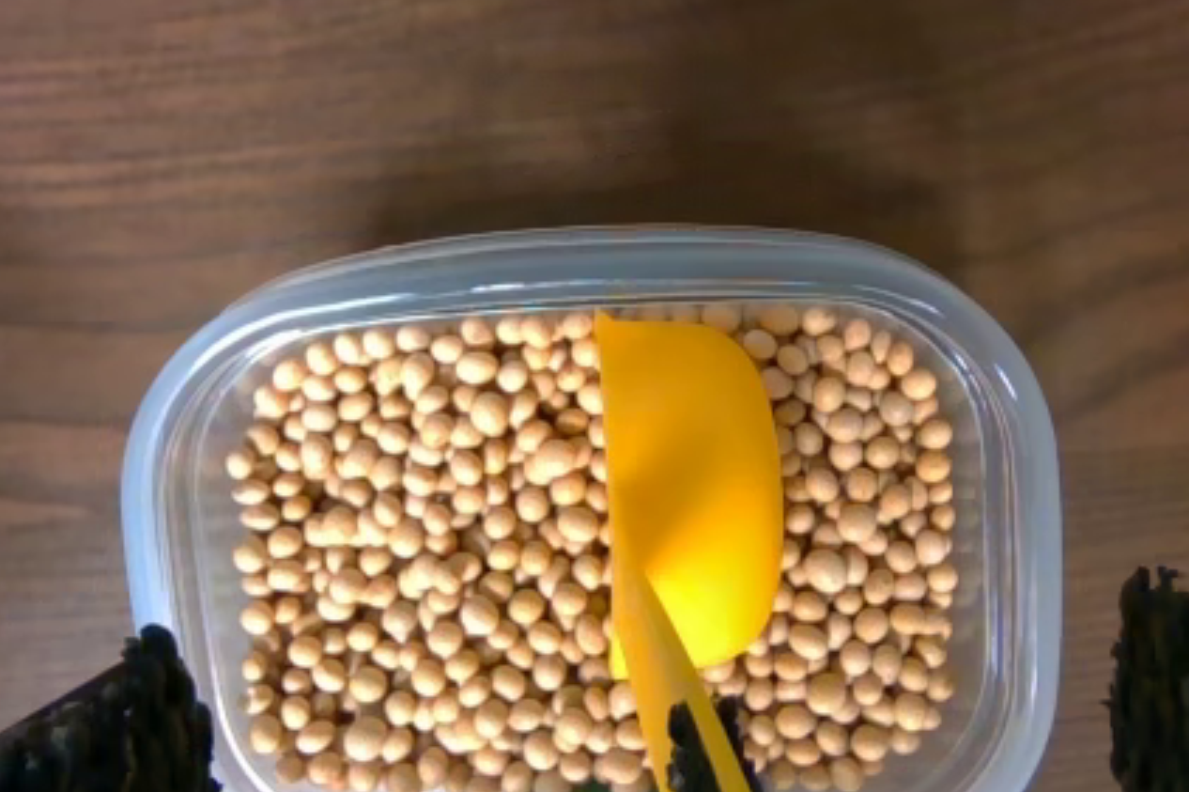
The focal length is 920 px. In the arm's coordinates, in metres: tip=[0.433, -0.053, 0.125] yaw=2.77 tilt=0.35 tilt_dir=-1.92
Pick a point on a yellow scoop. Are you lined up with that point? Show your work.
Yellow scoop: pixel (688, 421)
Going straight down, the gripper lands at: (631, 583)
Offset right in the image ≈ 0.009 m
Offset up in the image ≈ 0.023 m
Image right, in the arm's axes = (cos(yaw), sin(yaw)) = (cos(2.77), sin(2.77)) = (-0.932, 0.363)
Image up, in the arm's axes = (-sin(yaw), cos(yaw)) = (-0.363, -0.932)
Move = offset right · image right + offset up · image up = 0.009 · (-0.932, 0.363) + 0.023 · (-0.363, -0.932) = (-0.017, -0.018) m
Goal = tip + move = (0.433, -0.053) + (-0.017, -0.018) = (0.416, -0.071) m
Distance to move = √((-0.017)² + (-0.018)²) = 0.025 m
Lined up (within 0.02 m)? 0.025 ≥ 0.02, so no
